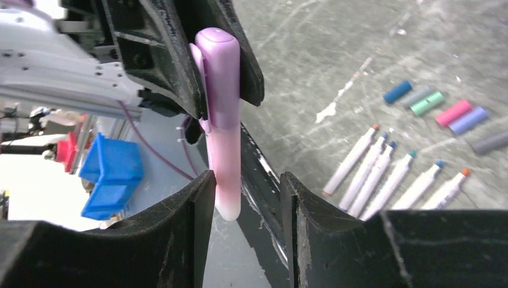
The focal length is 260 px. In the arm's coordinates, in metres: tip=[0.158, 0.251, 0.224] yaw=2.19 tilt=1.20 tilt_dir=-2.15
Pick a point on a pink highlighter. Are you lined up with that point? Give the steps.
Pink highlighter: at (215, 49)
Where the gripper would land if lowered vertically: (248, 175)
Offset right in the image ≈ 0.029 m, ignoring height (the point only appears left of the landing spot because of the viewpoint)
Offset up in the image ≈ 0.047 m
Image right, in the arm's axes = (cos(yaw), sin(yaw)) = (cos(2.19), sin(2.19)) = (-0.580, 0.814)
Image up, in the arm's axes = (-sin(yaw), cos(yaw)) = (-0.814, -0.580)
Move = offset right × image right + offset up × image up = 0.029 × (-0.580, 0.814) + 0.047 × (-0.814, -0.580) = (-0.055, -0.004) m
Goal = tip + move = (0.158, 0.251) + (-0.055, -0.004) = (0.103, 0.247) m
Length of the move = √((-0.055)² + (-0.004)²) = 0.055 m
Lined up (within 0.02 m)? 0.055 ≥ 0.02, so no
